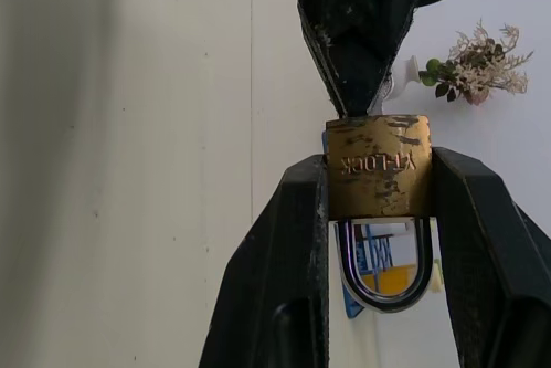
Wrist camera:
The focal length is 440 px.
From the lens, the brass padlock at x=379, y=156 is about 3.8 inches away.
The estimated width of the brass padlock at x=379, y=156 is 0.9 inches.
